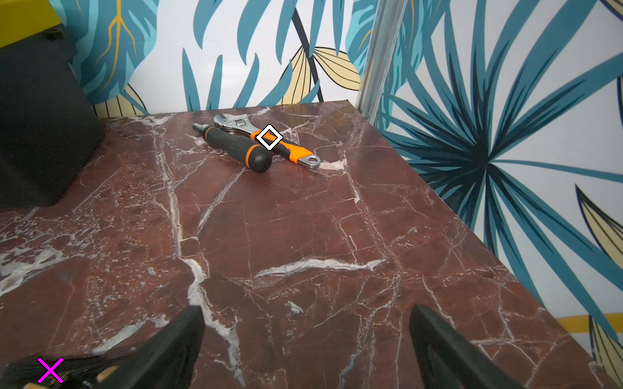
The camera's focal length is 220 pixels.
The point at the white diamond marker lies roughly 0.280 metres from the fingertips.
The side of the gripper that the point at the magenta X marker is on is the left.
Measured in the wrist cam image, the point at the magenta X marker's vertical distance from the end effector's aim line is 0.075 metres down.
